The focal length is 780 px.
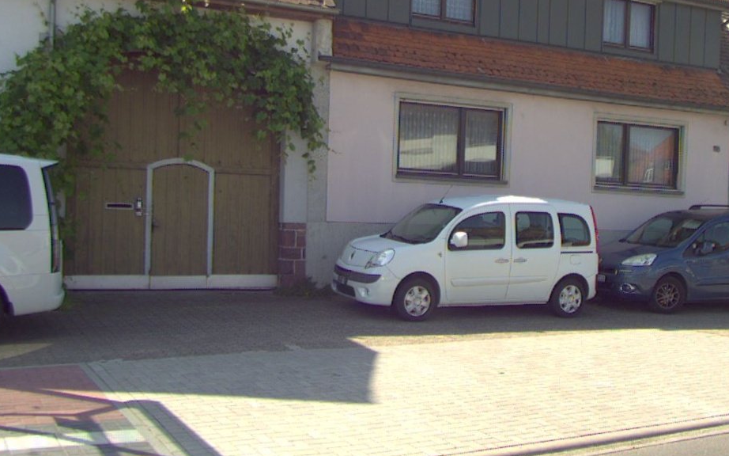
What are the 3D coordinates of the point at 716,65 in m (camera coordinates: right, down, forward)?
(7.86, -3.48, 17.30)

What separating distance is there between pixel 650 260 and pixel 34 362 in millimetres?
9848

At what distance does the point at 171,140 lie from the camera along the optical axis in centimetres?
1245

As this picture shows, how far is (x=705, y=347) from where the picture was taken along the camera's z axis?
9564 millimetres

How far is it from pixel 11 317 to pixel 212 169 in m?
4.13

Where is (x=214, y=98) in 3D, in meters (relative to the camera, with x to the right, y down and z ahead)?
(-2.40, -1.98, 12.52)

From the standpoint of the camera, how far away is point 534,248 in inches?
467

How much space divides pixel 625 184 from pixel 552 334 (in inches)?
259

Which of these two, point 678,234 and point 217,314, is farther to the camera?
point 678,234

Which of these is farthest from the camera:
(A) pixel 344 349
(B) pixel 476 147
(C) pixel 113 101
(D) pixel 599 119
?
(D) pixel 599 119

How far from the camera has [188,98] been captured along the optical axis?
38.7ft

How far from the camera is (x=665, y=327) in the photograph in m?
11.0

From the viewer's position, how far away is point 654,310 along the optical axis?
12.8 metres

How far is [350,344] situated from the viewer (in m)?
8.78

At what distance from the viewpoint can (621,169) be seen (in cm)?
1577

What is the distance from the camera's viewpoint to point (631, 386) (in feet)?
24.3

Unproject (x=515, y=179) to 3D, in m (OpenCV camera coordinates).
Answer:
(2.86, -0.89, 14.68)

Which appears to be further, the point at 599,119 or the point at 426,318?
the point at 599,119

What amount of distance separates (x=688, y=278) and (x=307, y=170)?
268 inches

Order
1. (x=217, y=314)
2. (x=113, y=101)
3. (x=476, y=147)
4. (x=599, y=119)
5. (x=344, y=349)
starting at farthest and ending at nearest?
(x=599, y=119), (x=476, y=147), (x=113, y=101), (x=217, y=314), (x=344, y=349)

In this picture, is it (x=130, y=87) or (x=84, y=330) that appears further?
(x=130, y=87)

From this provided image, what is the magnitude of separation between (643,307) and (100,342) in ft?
29.2

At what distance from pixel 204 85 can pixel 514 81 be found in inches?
220
